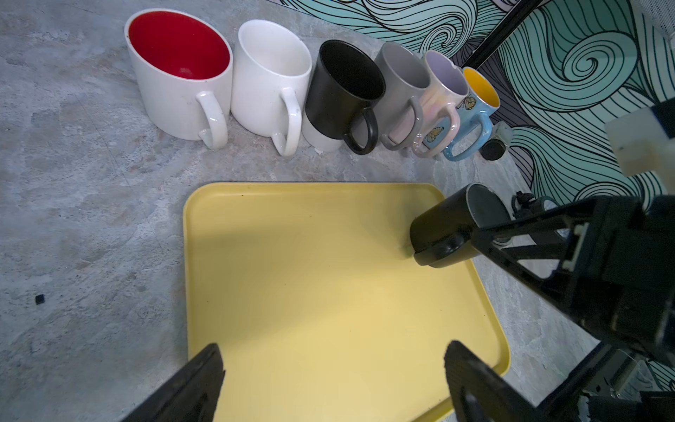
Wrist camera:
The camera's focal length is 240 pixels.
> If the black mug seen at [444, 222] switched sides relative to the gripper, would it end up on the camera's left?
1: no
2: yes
2
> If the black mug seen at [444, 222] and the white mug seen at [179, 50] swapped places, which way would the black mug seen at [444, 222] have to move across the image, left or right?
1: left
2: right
1
